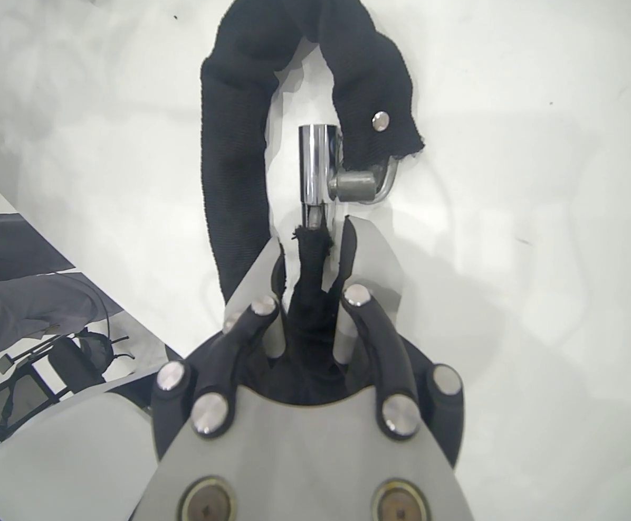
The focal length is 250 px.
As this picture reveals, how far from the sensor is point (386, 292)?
0.272 ft

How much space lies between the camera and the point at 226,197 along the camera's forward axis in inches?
5.21

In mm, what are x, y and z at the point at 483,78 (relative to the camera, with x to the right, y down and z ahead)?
(68, -73, 94)

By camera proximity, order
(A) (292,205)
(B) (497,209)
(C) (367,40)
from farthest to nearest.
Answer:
(A) (292,205), (B) (497,209), (C) (367,40)

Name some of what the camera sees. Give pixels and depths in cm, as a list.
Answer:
- chrome cylinder (316, 160): 11.2 cm

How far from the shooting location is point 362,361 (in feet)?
0.243

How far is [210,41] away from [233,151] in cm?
5.9

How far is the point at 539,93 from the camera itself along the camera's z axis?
0.297 feet

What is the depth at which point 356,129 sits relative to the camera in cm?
10.2

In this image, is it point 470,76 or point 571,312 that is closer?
point 470,76

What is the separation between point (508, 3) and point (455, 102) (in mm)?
39

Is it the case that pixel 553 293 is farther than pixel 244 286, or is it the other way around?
pixel 553 293

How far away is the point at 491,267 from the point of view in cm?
12.2

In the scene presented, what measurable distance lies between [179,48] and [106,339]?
1.991m

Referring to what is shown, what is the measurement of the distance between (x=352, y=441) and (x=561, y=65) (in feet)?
0.479

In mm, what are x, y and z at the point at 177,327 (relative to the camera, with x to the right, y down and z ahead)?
(-115, 56, 211)

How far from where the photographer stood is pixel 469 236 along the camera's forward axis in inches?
4.69

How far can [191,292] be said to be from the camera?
0.189 metres
